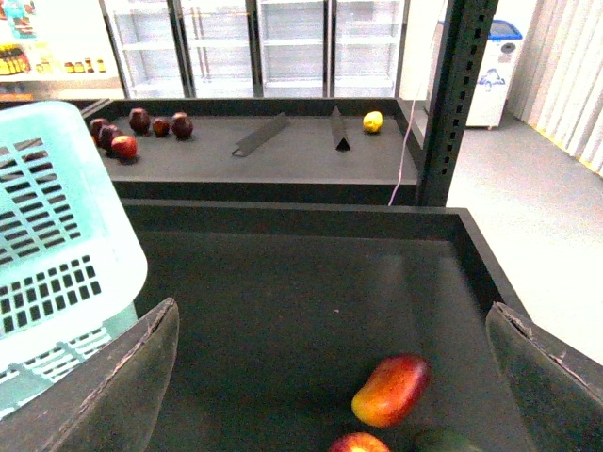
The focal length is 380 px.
in-plane offset from the tool axis to the red fruit located at [397, 383]: right by 4.3 inches, down by 13.0 inches
the red fruit located at [397, 383] approach depth from fingertips: 9.2 inches
